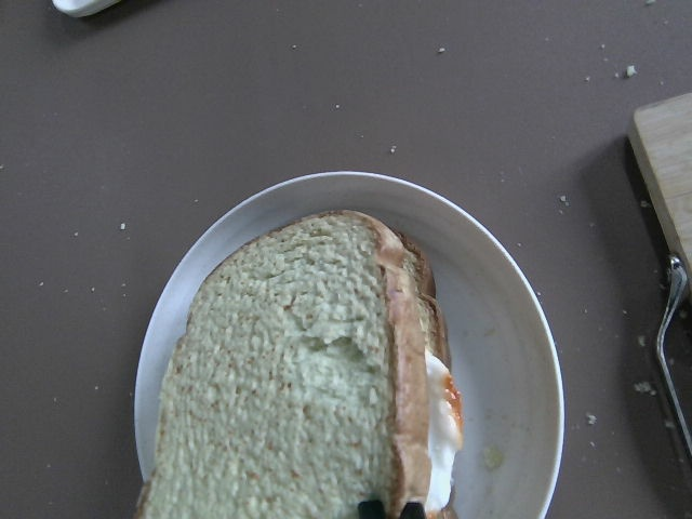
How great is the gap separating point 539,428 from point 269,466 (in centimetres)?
11.2

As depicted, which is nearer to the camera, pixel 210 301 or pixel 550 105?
pixel 210 301

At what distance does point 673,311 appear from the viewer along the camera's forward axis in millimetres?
193

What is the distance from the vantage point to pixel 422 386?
16.3 centimetres

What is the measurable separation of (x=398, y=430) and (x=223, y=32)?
280mm

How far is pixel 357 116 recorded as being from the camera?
0.27 metres

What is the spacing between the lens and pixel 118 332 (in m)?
0.30

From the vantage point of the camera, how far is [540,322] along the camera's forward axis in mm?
205

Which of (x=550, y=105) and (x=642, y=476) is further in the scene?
(x=550, y=105)

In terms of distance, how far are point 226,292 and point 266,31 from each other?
0.19 m

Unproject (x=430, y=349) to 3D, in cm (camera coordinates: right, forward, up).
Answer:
(3.5, 20.9, -3.9)

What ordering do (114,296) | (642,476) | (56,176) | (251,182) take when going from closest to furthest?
1. (642,476)
2. (251,182)
3. (114,296)
4. (56,176)

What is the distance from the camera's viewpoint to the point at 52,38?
39.2 cm

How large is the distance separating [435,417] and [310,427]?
0.06m

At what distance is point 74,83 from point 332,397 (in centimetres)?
33.5

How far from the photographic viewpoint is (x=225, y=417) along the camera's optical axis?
0.18 metres

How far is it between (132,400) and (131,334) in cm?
3.8

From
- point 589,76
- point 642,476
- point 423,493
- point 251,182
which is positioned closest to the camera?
point 423,493

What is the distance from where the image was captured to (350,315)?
17.2cm

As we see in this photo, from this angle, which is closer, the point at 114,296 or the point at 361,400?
the point at 361,400

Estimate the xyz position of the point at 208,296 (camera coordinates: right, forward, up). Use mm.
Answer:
(-55, 199, -16)

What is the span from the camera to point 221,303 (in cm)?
19.5

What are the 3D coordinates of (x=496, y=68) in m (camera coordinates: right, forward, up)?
(0.075, 0.250, 0.095)
